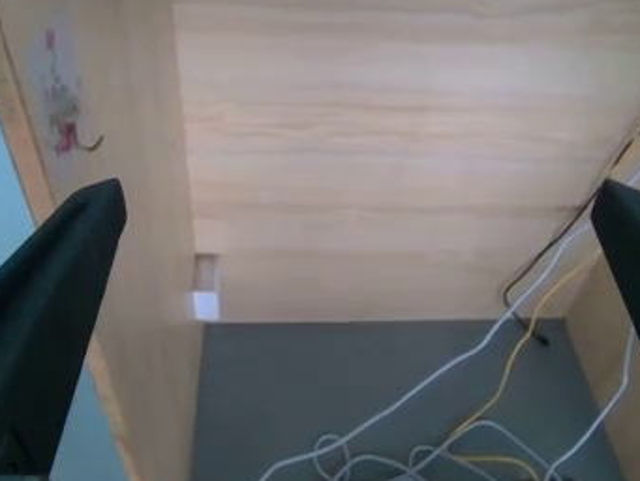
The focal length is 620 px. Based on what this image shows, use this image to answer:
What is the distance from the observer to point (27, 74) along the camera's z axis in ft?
0.859

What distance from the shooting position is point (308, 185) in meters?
0.983

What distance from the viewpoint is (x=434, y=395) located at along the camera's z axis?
117.8 centimetres

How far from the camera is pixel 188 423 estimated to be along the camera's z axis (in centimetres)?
97.9

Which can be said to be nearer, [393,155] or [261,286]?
[393,155]

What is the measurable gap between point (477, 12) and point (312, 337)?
2.216 ft

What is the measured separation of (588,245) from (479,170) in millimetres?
308

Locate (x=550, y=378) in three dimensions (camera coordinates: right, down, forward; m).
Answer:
(0.443, 0.266, 1.222)

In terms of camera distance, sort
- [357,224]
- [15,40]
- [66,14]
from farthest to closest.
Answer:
[357,224], [66,14], [15,40]

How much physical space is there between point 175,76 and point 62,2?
1.550 ft

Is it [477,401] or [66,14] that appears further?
[477,401]

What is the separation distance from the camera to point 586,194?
105.6 centimetres

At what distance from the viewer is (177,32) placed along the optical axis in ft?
2.552

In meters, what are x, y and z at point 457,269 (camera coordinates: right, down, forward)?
(0.254, 0.057, 1.171)

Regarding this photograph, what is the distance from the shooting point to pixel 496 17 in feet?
2.638

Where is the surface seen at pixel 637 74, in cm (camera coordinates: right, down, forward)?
(44.3, -23.0, 88.4)

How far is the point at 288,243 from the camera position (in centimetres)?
107.6

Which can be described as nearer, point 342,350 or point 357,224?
point 357,224

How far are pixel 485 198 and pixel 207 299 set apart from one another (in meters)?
0.479

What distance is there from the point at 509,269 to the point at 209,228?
1.832 feet

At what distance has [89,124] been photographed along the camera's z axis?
36.5 centimetres

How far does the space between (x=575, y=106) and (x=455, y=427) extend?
1.934 feet

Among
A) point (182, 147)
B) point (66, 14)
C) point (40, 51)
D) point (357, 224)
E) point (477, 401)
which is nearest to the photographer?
point (40, 51)
